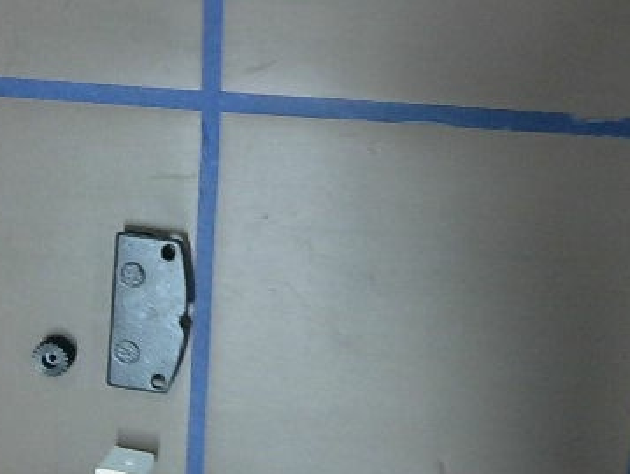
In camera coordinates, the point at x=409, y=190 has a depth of 41.2 cm.
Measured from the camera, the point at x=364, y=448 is 45.4 cm away.
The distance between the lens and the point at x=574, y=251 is 41.4 cm.
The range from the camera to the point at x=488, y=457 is 45.0 cm.
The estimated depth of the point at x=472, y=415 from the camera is 44.4 cm.
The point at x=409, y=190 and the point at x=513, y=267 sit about 6.6 cm from each other.
